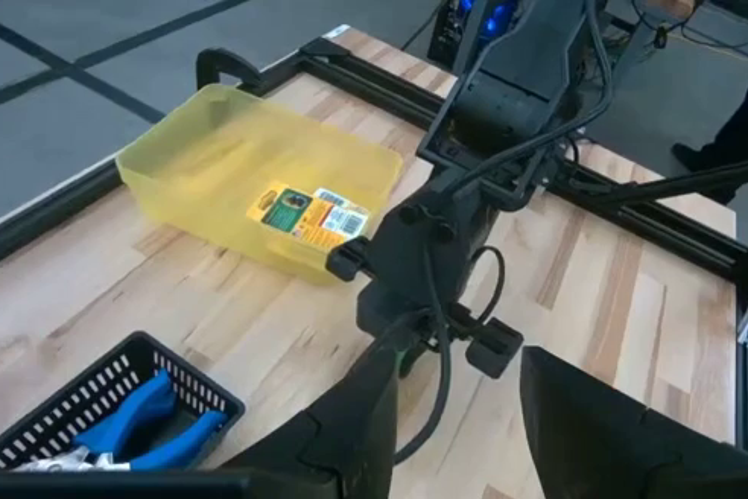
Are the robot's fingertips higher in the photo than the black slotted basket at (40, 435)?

Yes.

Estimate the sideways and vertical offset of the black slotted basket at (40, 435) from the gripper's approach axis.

Left: 277 millimeters and down: 164 millimeters.

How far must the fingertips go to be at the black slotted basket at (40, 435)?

372 millimeters.

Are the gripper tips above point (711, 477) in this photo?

Yes.

